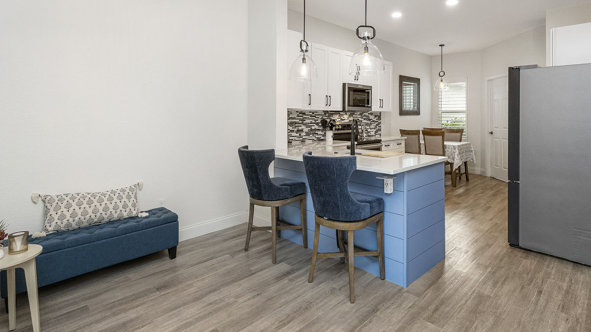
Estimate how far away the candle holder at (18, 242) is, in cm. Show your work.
Edges: (17, 231), (17, 253)
True size ≈ 12.9 cm
Apparent size = 253 - 231 = 22 px
Focal length ≈ 300 px
Distance from the camera = focal length * true size / apparent size = 300 * 12.9 / 22 = 175.9 cm
